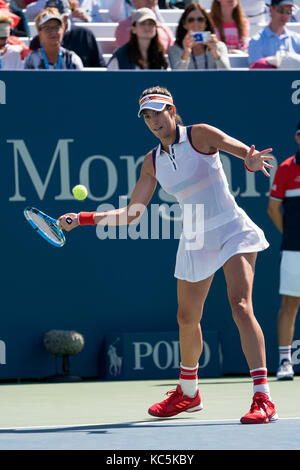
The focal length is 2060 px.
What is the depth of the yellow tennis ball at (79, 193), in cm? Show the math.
Opposite edges: (79, 184), (79, 200)
Real size: about 9.0 cm
Size in pixels = 200 - 184 = 16 px
Distance from the camera = focal length * real size / size in pixels = 2060 * 9.0 / 16 = 1158.8 cm
